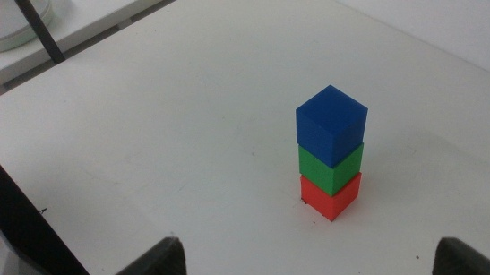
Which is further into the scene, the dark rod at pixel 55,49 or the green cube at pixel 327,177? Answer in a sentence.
Between the dark rod at pixel 55,49 and the green cube at pixel 327,177, the more distant from the lens is the dark rod.

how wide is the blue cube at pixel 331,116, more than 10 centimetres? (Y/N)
N

